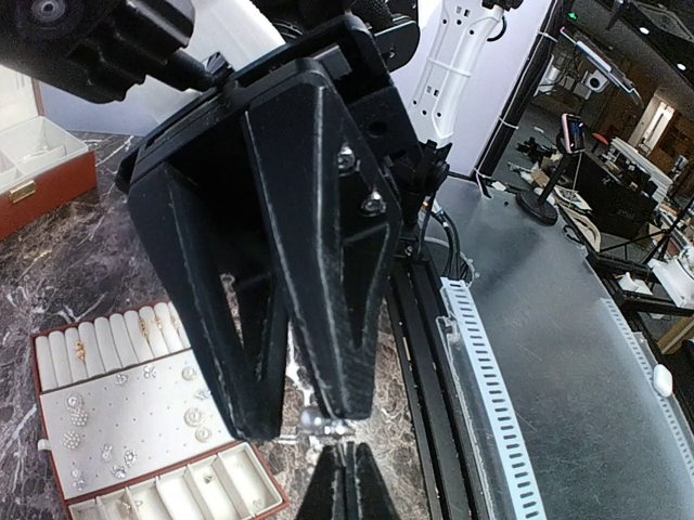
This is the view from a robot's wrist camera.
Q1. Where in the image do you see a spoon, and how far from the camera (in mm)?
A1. I can't spot any spoon.

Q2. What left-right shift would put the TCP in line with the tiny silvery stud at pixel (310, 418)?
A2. Left: 9 mm

